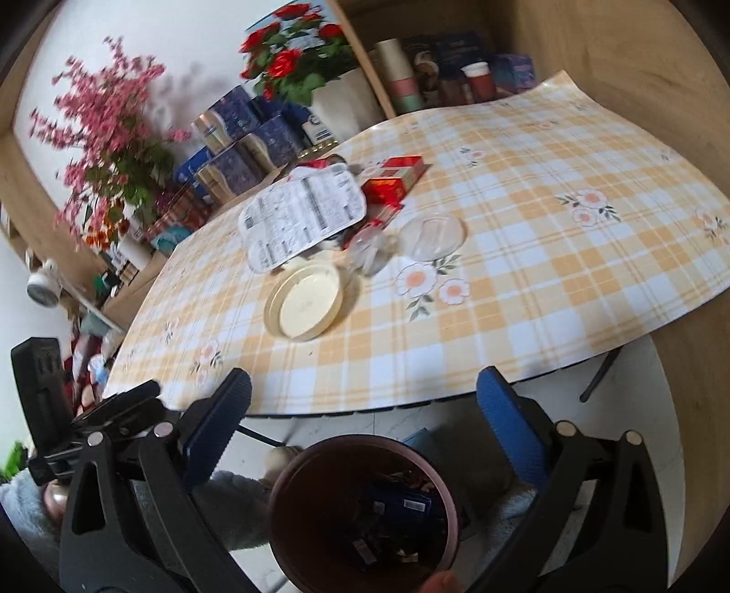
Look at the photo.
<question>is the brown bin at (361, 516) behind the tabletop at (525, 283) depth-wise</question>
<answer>Yes.</answer>
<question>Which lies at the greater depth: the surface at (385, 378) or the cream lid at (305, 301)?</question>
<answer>The cream lid at (305, 301).</answer>
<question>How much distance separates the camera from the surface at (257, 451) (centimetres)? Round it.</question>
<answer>Roughly 75 cm.</answer>
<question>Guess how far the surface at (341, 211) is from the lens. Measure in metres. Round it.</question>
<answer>Roughly 0.32 m.</answer>
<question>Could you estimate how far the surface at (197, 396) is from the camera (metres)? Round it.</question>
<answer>Roughly 0.27 m.</answer>
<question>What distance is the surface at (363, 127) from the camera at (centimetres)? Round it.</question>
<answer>Roughly 59 cm.</answer>
